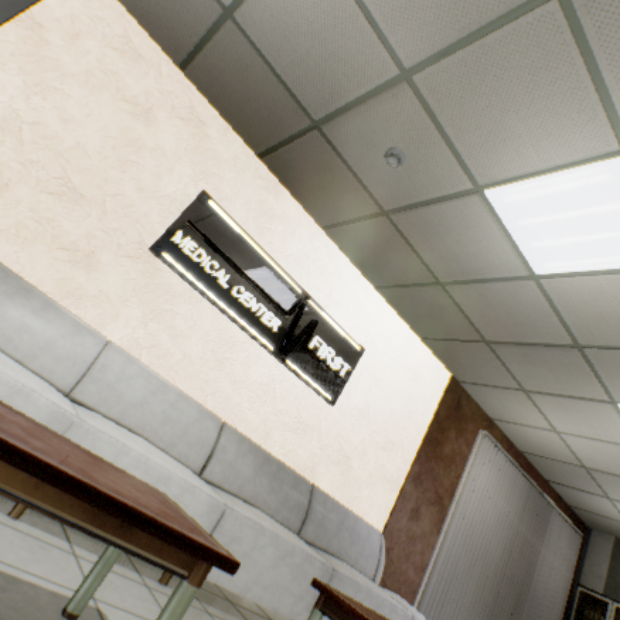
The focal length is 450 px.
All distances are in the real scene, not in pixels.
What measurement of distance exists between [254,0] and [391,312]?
359 cm

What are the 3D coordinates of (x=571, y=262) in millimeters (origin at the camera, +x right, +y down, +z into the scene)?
(2039, -375, 3375)

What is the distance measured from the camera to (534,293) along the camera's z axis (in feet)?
12.8

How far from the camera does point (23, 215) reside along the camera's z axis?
134 inches

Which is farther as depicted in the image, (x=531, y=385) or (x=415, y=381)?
(x=415, y=381)

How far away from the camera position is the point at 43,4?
3.45 metres

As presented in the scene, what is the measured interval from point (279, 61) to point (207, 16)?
2.10 ft

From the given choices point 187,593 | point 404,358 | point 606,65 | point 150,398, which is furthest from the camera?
point 404,358

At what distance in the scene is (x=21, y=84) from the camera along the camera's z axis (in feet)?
11.1

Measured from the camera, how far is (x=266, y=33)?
10.4 feet

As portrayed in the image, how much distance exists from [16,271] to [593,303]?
4.46 m

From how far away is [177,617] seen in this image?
1535 millimetres

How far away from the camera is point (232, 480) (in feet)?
13.1

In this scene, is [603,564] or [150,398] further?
[603,564]

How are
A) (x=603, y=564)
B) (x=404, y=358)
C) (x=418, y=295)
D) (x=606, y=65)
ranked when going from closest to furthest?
(x=606, y=65) → (x=418, y=295) → (x=404, y=358) → (x=603, y=564)

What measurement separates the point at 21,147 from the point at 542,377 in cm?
533

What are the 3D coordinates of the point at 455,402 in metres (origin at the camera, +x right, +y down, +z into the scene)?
(2.02, 1.26, 6.19)

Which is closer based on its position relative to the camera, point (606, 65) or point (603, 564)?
point (606, 65)

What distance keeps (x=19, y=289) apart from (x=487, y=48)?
336cm

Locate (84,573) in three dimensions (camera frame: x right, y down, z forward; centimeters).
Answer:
(-115, 135, 250)

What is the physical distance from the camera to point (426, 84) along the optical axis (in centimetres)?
281

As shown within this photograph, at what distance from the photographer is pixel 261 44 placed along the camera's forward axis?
3.29 m

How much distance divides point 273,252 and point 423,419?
118 inches
